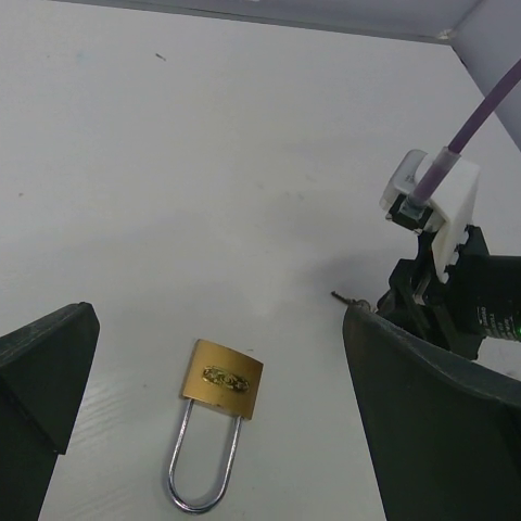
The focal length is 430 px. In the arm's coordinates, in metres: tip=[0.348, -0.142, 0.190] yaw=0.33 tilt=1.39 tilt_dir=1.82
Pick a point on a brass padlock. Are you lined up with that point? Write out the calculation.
Brass padlock: at (223, 379)
Spot straight below the gripper: (128, 399)
Error right in the picture ~ 0.065 m
Error up in the picture ~ 0.018 m
Picture right, in the arm's axes = (cos(yaw), sin(yaw)) = (cos(0.33), sin(0.33)) = (0.946, 0.324)
Picture up, in the arm's axes = (-sin(yaw), cos(yaw)) = (-0.324, 0.946)
Move = error right * picture right + error up * picture up = 0.065 * (0.946, 0.324) + 0.018 * (-0.324, 0.946) = (0.056, 0.038) m
Goal = tip + move = (0.348, -0.142) + (0.056, 0.038) = (0.404, -0.104) m
Length of the move = sqrt(0.056**2 + 0.038**2) = 0.068 m
Lined up (within 0.02 m)? 0.068 >= 0.02, so no
